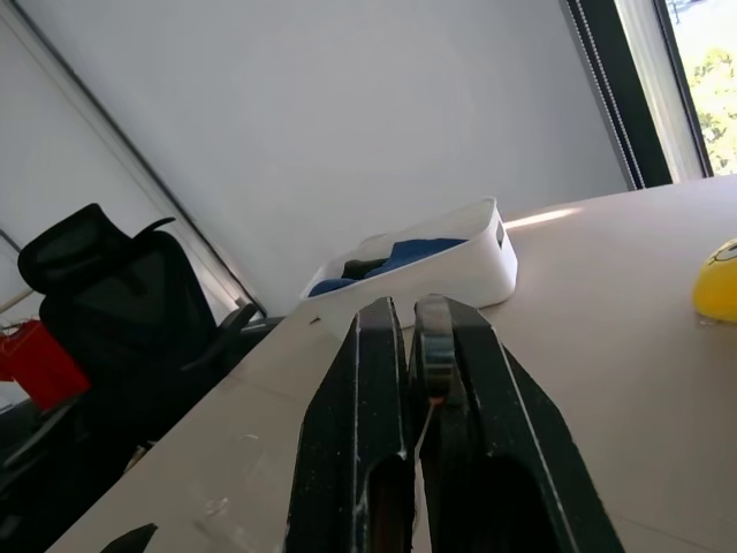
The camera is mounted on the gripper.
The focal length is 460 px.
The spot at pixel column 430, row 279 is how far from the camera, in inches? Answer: 19.0 in.
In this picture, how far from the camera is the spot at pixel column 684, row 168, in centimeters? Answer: 76.6 cm.
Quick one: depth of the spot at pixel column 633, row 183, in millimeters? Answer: 797 mm.
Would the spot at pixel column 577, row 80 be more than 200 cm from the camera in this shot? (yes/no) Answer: No.
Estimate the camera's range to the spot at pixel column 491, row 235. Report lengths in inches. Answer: 18.1 in.
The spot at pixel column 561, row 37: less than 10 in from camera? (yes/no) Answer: No.
